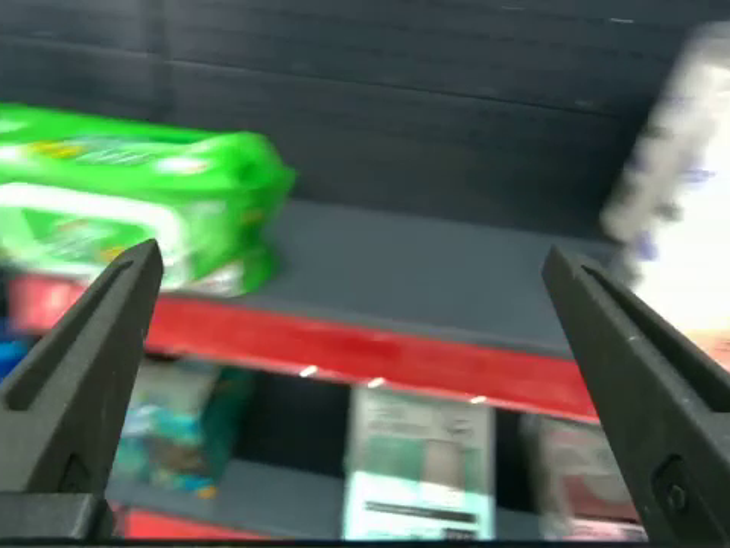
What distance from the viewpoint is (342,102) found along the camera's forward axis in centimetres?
54.8

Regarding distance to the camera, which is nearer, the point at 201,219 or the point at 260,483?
the point at 201,219

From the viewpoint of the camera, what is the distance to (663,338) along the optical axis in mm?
101

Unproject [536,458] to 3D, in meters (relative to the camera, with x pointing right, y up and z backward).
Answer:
(0.235, -0.257, -0.718)

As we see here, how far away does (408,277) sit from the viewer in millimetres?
378

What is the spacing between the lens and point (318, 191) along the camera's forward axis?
0.46 metres

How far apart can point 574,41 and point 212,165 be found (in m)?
0.40

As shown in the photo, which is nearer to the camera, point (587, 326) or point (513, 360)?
point (587, 326)

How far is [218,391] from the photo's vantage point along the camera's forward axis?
1.817 ft

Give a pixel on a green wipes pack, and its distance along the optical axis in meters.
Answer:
(99, 198), 0.276 meters

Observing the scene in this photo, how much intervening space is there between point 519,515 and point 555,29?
57.4 centimetres

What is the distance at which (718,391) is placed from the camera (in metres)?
0.09

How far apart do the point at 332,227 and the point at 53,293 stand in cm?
21.7

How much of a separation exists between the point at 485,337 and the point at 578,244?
0.16m

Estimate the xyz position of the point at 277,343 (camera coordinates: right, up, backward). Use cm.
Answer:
(-6.1, -4.7, -33.9)

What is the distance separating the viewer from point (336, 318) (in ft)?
1.10

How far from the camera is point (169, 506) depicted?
0.60 m

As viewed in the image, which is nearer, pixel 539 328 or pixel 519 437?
pixel 539 328
